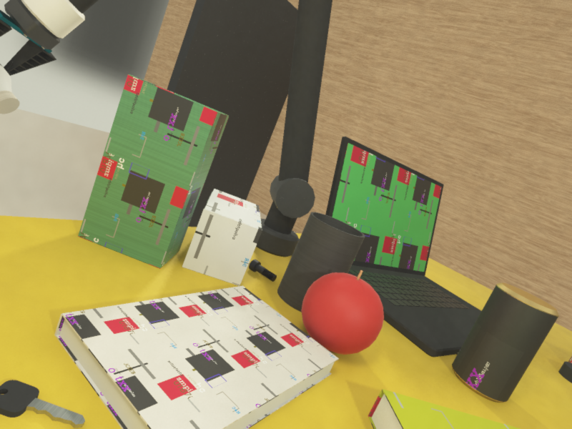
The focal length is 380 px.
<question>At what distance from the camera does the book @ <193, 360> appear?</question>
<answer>~258 millimeters</answer>
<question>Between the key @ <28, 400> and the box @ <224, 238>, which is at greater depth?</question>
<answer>the box</answer>
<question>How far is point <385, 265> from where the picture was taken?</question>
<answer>~764 millimeters</answer>
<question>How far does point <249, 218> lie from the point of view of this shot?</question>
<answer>~456 millimeters</answer>
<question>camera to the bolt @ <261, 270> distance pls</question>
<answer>~495 millimeters</answer>
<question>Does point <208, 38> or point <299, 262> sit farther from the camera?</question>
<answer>point <208, 38></answer>
